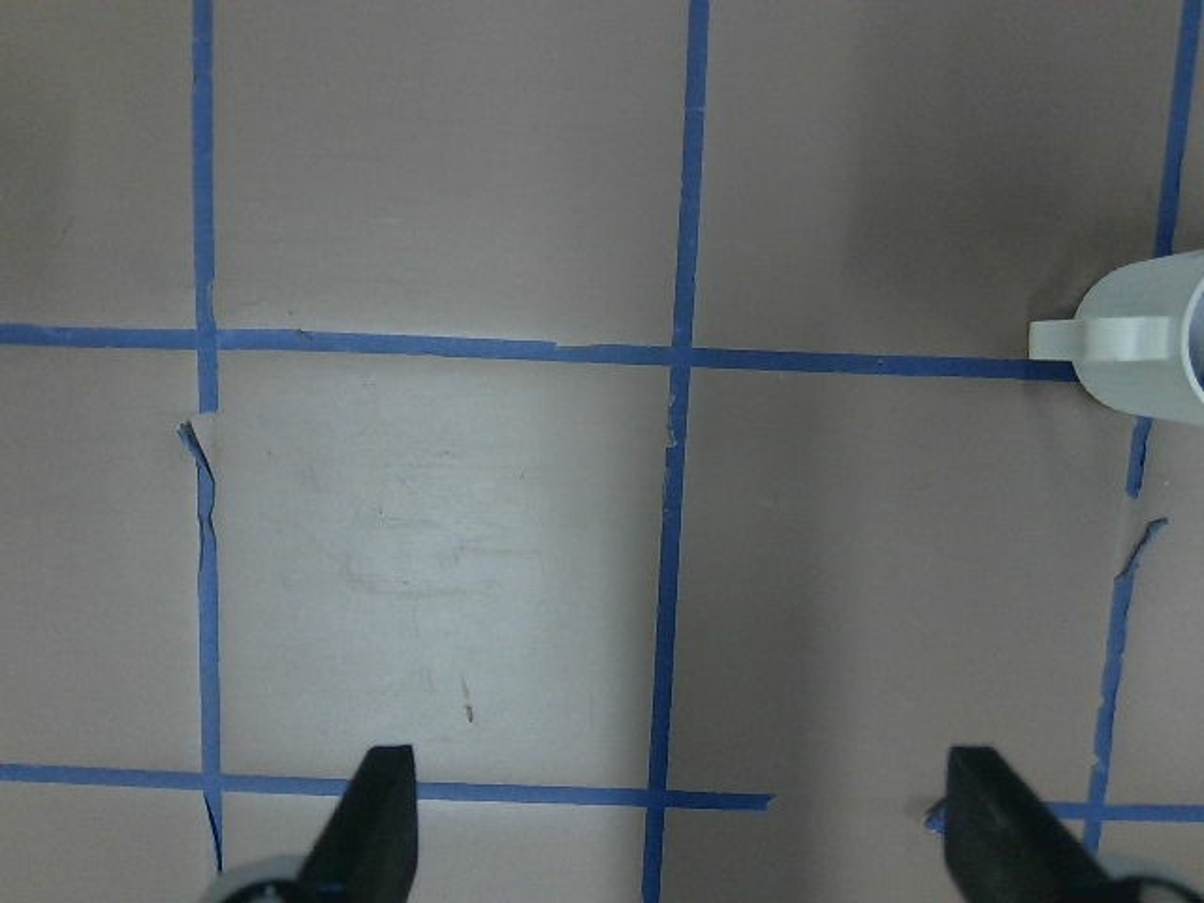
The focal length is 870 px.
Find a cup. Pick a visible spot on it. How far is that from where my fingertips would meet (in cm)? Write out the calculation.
Where the fingertips would meet: at (674, 767), depth: about 16.0 cm
Cup: at (1131, 343), depth: about 36.2 cm
Forward = object depth - fingertip depth = 36.2 - 16.0 = 20.2 cm
Right of the fingertips: about 20.6 cm
Down from the fingertips: about -10.4 cm
Total distance = sqrt(forward^2 + right^2 + down^2) = sqrt(20.2^2 + 20.6^2 + (-10.4)^2) = 30.7 cm
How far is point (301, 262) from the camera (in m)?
0.438
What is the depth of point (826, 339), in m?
0.444
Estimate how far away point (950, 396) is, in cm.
44.8
